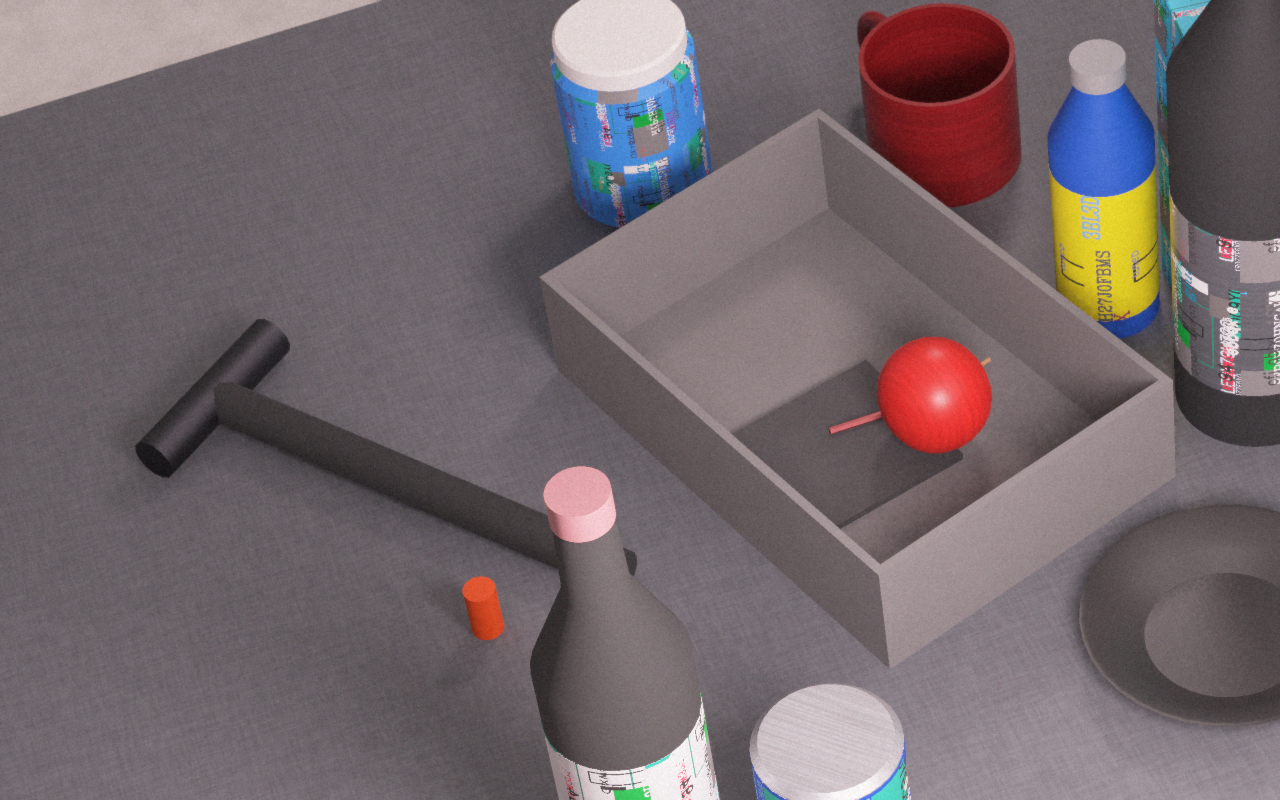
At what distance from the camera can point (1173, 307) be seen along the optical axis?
1961 mm

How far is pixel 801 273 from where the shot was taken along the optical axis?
6.938 ft

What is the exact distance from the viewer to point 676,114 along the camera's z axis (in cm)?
210.5

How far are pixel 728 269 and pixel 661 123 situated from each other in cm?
9.5

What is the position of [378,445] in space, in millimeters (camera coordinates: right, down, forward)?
(-146, 25, 2032)

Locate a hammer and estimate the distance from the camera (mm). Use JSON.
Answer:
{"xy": [332, 449], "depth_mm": 2035}

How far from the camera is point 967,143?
210.8cm

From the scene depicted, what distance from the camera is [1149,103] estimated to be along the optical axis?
2.183 metres

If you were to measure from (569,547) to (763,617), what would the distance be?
1.126 feet

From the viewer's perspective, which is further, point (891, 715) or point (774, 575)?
point (774, 575)

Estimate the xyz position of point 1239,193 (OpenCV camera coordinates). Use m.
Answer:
(0.304, -0.105, 1.849)

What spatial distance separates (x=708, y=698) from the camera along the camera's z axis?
1.907 meters

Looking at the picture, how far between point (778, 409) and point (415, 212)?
29.2 centimetres

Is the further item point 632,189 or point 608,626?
point 632,189

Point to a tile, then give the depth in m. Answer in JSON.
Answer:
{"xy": [841, 458], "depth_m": 2.004}

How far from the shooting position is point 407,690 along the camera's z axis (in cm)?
193.7

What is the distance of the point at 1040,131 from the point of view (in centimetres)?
217.8

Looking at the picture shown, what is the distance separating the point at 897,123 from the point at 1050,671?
37.4 centimetres

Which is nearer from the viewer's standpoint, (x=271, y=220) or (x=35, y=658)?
(x=35, y=658)
